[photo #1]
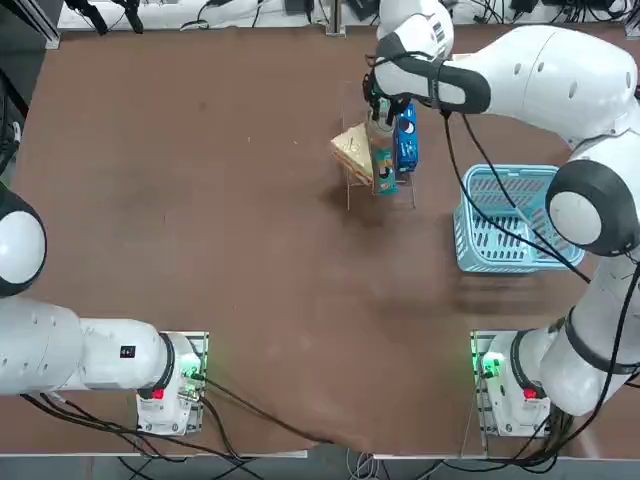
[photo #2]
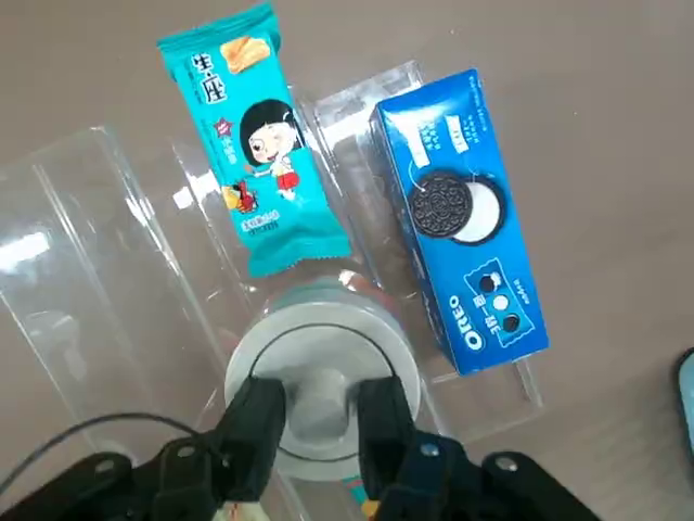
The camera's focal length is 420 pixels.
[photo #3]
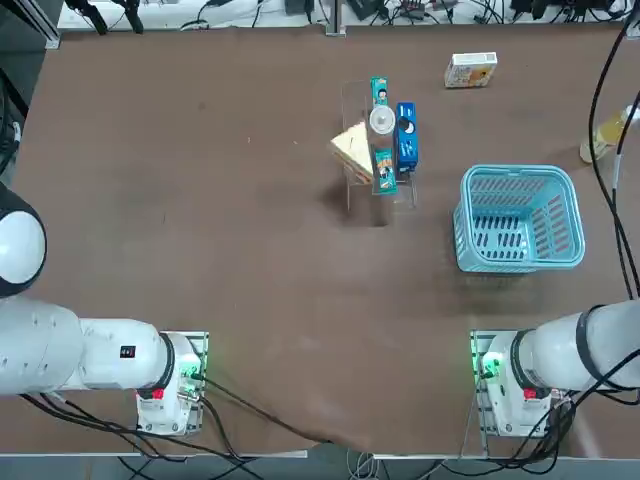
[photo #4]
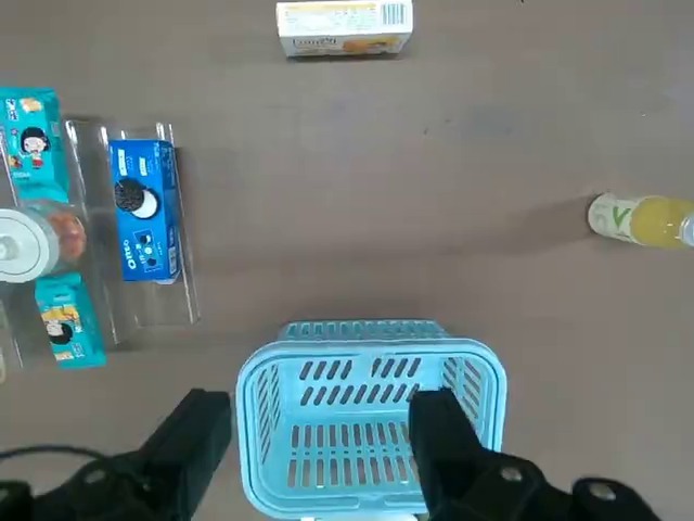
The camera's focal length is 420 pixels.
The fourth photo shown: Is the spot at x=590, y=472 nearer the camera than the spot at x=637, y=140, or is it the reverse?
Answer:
the spot at x=637, y=140
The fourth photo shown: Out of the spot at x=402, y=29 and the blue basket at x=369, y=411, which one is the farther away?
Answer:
the blue basket at x=369, y=411
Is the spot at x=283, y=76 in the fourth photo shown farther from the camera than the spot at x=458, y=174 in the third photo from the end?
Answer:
yes
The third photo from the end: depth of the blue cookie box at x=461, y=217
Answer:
248 millimeters
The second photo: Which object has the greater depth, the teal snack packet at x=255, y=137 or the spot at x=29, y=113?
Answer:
the spot at x=29, y=113
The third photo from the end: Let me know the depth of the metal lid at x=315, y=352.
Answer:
158 millimeters
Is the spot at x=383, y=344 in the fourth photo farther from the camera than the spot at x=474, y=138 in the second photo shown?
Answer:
yes
